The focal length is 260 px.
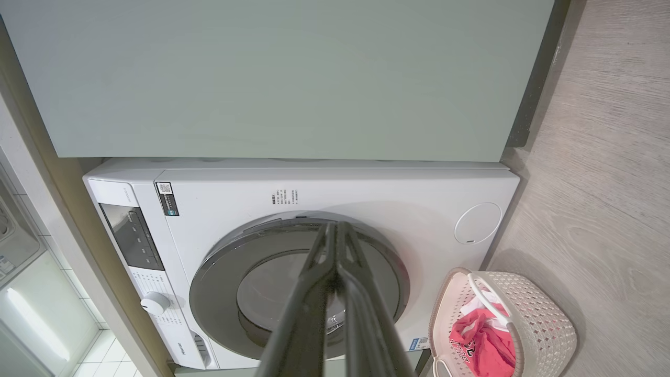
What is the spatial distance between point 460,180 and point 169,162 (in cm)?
55.3

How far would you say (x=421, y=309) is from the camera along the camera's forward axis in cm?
70.8

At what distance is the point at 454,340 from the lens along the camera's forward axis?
532 mm

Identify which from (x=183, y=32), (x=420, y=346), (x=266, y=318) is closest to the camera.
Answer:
(x=183, y=32)

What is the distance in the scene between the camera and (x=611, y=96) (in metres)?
0.385

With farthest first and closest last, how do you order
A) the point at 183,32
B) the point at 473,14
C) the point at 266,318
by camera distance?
the point at 266,318 → the point at 473,14 → the point at 183,32

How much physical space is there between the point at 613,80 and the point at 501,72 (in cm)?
16.9

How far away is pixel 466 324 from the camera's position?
21.41 inches

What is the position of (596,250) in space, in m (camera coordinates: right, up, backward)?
(0.439, -0.068, -0.413)

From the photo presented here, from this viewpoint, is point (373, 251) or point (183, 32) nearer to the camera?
point (183, 32)

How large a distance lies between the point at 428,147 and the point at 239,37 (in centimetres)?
35.8

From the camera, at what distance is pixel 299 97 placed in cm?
40.6

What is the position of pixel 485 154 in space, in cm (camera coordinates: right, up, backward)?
(29.6, 11.1, -50.4)

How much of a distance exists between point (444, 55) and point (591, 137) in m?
0.292

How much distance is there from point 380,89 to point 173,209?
421mm

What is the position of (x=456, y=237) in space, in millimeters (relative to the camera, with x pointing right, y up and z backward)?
(277, -63, -587)

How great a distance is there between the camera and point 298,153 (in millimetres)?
453

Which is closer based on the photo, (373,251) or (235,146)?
(235,146)

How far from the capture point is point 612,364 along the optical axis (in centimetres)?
38.1

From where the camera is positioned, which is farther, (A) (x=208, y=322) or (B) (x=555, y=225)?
(A) (x=208, y=322)

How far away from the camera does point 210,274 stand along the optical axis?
501 mm

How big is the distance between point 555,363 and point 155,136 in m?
0.771

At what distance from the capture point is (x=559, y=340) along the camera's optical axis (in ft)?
1.370
